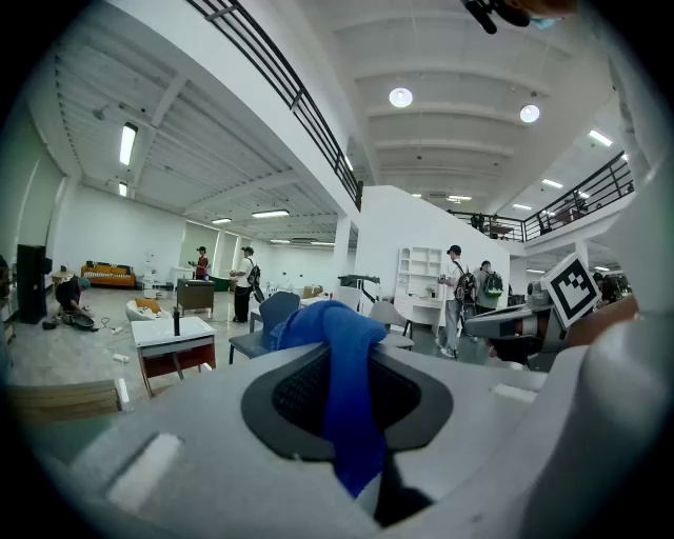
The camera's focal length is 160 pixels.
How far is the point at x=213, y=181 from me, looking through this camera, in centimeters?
About 252.2 centimeters

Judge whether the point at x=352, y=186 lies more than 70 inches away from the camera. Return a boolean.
True

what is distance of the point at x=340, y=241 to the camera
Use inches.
About 131.2 inches

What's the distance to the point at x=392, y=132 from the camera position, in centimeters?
About 426.7 centimeters

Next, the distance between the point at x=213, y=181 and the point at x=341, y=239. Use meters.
About 2.985 meters

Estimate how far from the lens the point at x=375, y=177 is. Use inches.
About 217.1 inches

